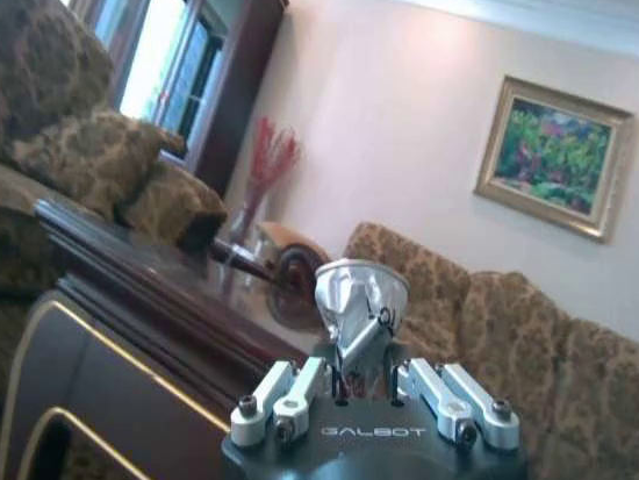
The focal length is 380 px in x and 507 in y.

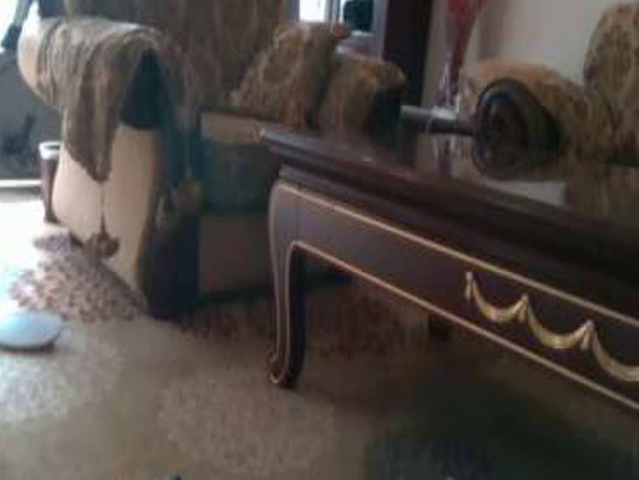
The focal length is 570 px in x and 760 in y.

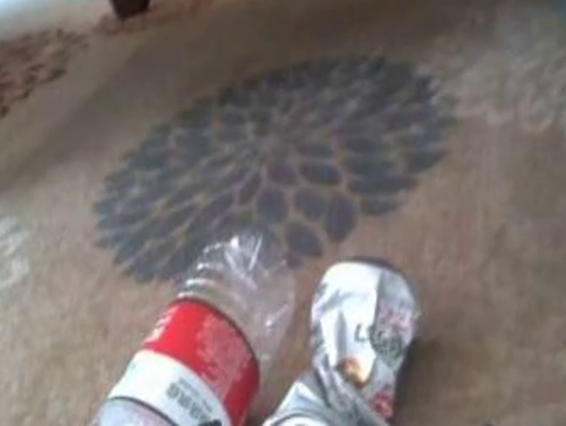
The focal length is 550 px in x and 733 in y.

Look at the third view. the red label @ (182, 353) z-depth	0.9 ft
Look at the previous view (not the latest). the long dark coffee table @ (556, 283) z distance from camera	3.1 ft
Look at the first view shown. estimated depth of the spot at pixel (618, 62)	7.5 ft
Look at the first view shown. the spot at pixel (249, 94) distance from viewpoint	9.8 ft
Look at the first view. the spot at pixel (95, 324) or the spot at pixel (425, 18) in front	the spot at pixel (95, 324)
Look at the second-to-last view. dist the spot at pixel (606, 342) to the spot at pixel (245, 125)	4.4 ft
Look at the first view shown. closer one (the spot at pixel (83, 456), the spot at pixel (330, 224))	the spot at pixel (83, 456)
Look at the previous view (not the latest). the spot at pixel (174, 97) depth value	5.4 ft
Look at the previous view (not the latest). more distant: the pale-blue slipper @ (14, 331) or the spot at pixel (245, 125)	the spot at pixel (245, 125)
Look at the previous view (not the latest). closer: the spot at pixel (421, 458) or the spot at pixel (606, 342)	the spot at pixel (606, 342)
